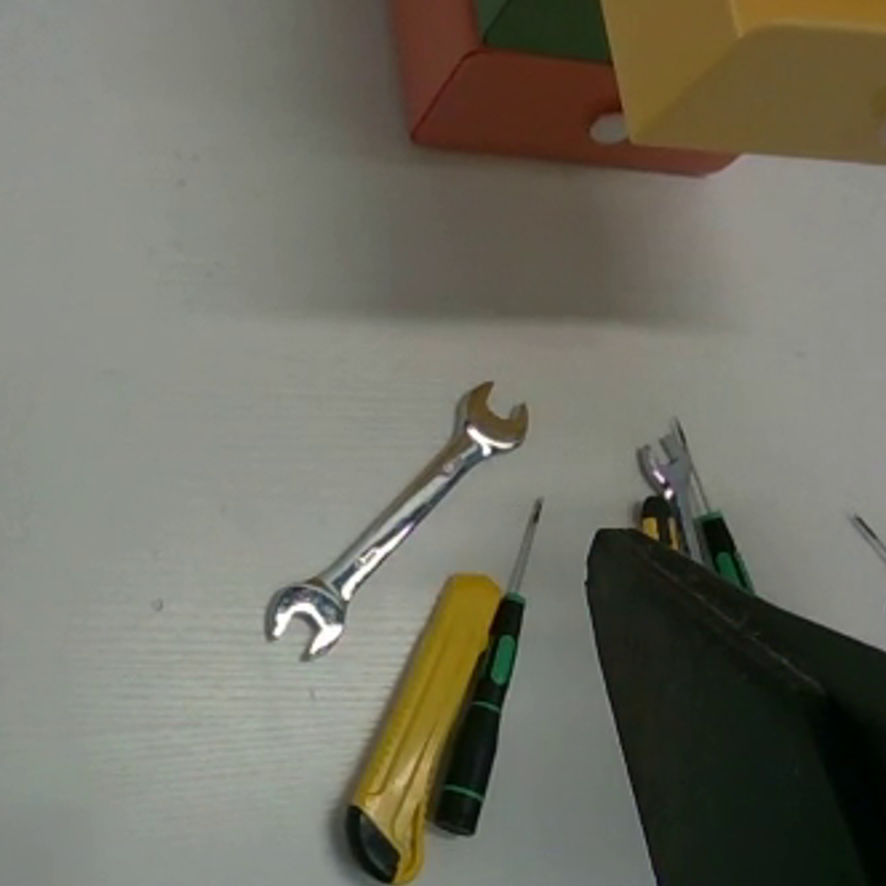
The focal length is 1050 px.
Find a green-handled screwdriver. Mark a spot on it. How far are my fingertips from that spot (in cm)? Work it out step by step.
Where the fingertips would meet: at (272, 551), depth ≈ 14.9 cm
Green-handled screwdriver: at (471, 756), depth ≈ 39.2 cm
Ahead = object depth - fingertip depth = 39.2 - 14.9 = 24.3 cm
Right of the fingertips ≈ 6.5 cm
Down from the fingertips ≈ 10.4 cm
Distance = sqrt(ahead^2 + right^2 + down^2) = sqrt(24.3^2 + 6.5^2 + 10.4^2) = 27.2 cm
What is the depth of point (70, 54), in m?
0.452
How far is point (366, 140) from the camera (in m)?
0.489
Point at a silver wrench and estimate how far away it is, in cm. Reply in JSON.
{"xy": [487, 433], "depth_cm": 45.3}
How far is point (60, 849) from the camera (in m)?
0.350
